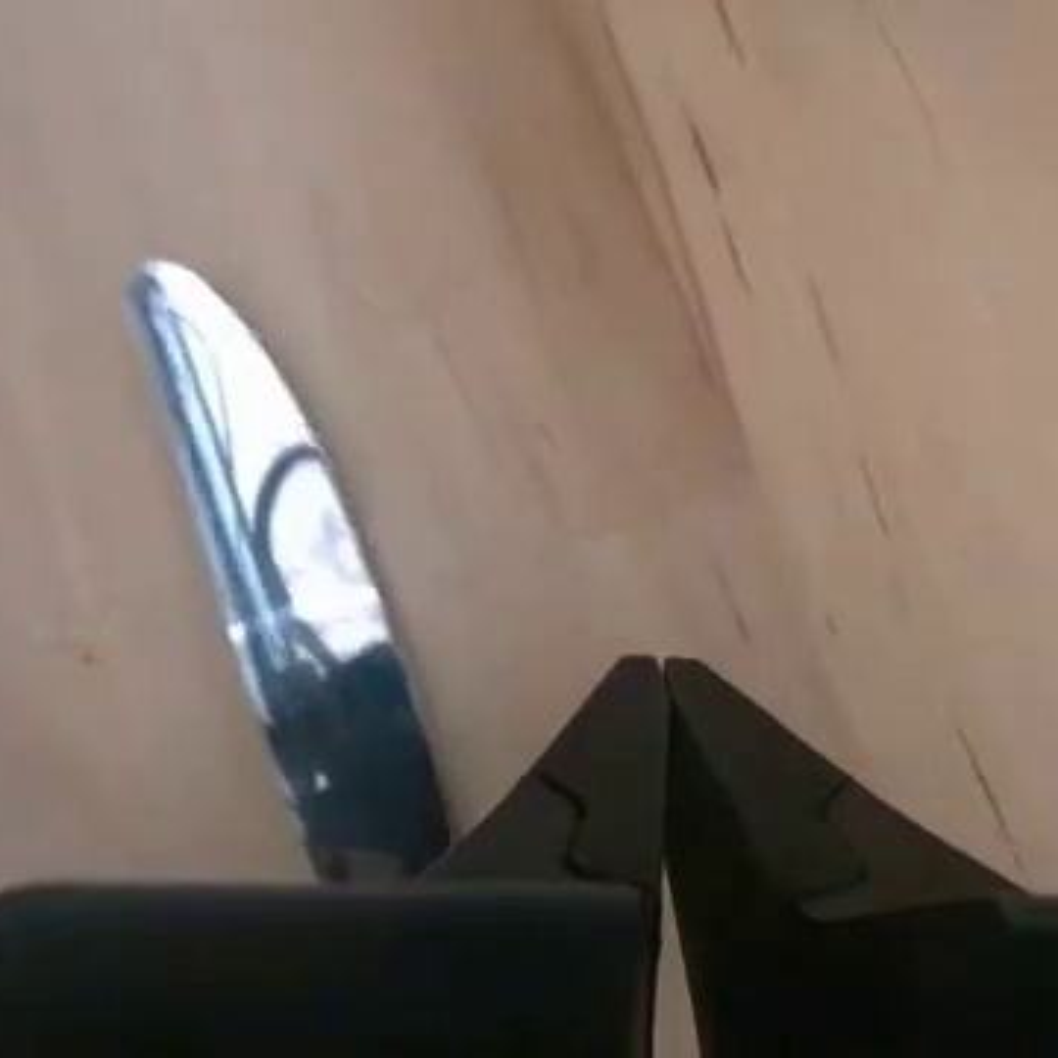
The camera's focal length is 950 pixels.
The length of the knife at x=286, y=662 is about 0.082 m.
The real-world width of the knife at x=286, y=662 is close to 0.019 m.
